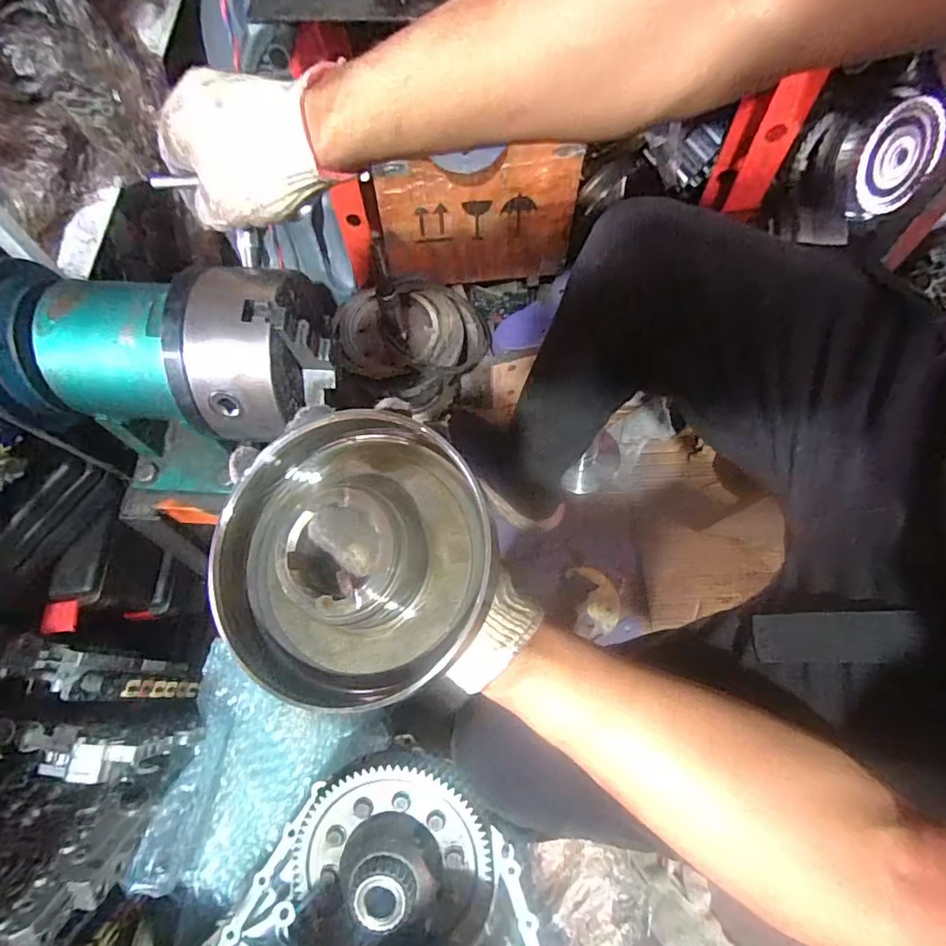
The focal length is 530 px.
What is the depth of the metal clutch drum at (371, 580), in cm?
25.3
